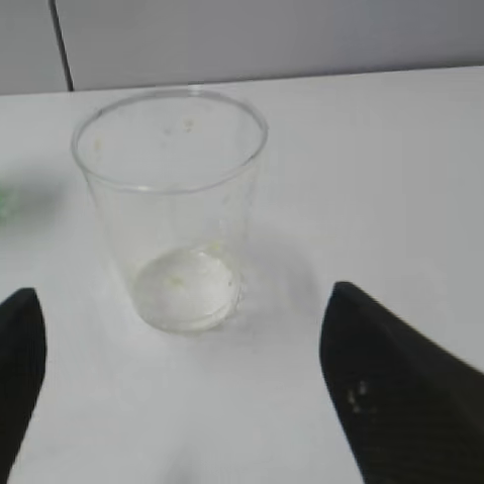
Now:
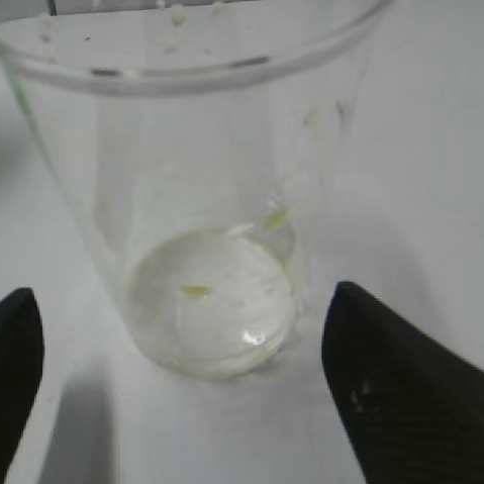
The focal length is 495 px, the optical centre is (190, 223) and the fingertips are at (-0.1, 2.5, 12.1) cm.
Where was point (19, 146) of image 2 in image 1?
[58, 190]
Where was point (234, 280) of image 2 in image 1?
[199, 275]
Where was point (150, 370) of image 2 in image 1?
[149, 328]
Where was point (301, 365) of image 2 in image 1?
[238, 326]
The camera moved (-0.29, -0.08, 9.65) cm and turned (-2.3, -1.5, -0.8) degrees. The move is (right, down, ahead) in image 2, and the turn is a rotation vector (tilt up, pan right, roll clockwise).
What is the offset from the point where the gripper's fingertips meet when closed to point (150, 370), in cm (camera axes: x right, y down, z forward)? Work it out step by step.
Same point in image 1: (149, 328)
Lens distortion: small
With the camera's turn undone = (149, 328) rotated by (2.3, 1.5, 0.8) degrees = (161, 307)
Parallax in y = 307 - 370 = -63 px
Pixels from centre = 307 - 223 = 84 px
Depth = (focal length * move down - pixels from centre * move ahead) / parallax = (495 * (-0.08) - 84 * 9.65) / (-63) = (-39.6 - 810.6) / (-63) = -850.2 / (-63) = 13.5 cm
Right of the camera = (x - centre x) * depth / focal length = (150 - 190) * 13.5 / 495 = -1.1 cm
Down from the camera = (y - centre y) * depth / focal length = (370 - 223) * 13.5 / 495 = 4.0 cm
Offset = (right, down, depth) - fingertips = (-1.1, 4.0, 13.5) - (-0.1, 2.5, 12.1) = (-1.0, 1.5, 1.4) cm
Would the fingertips close on that exact spot? no
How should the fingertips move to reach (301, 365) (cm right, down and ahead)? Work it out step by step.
Same point in image 1: (238, 326)
Lens distortion: small
With the camera's turn undone = (238, 326) rotated by (2.3, 1.5, 0.8) degrees = (249, 306)
Parallax in y = 306 - 365 = -59 px
Pixels from centre = 306 - 223 = 83 px
Depth = (focal length * move down - pixels from centre * move ahead) / parallax = (495 * (-0.08) - 83 * 9.65) / (-59) = (-39.6 - 800.95) / (-59) = -840.55 / (-59) = 14.2 cm
Right of the camera = (x - centre x) * depth / focal length = (301 - 190) * 14.2 / 495 = 3.2 cm
Down from the camera = (y - centre y) * depth / focal length = (365 - 223) * 14.2 / 495 = 4.1 cm
Offset = (right, down, depth) - fingertips = (3.2, 4.1, 14.2) - (-0.1, 2.5, 12.1) = (3.3, 1.6, 2.1) cm
Would the fingertips close on that exact spot? no
